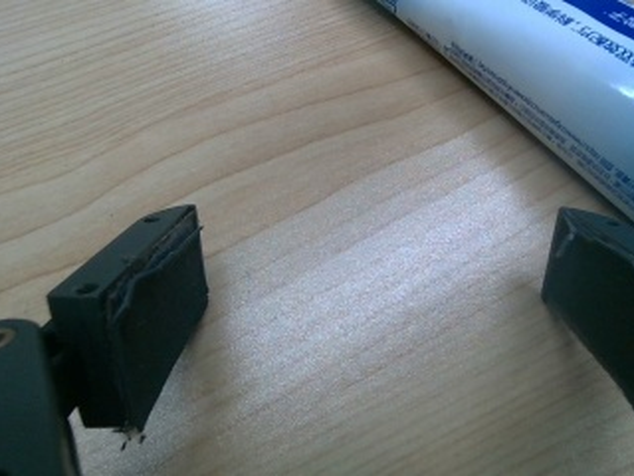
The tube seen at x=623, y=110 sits 0.091 meters from the camera.
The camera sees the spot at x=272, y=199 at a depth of 0.115 meters.
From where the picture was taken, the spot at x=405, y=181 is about 0.115 meters away.
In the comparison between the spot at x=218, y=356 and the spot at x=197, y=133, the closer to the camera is the spot at x=218, y=356.
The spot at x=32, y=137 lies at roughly 0.127 meters from the camera.
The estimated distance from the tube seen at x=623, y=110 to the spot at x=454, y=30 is 0.049 meters.
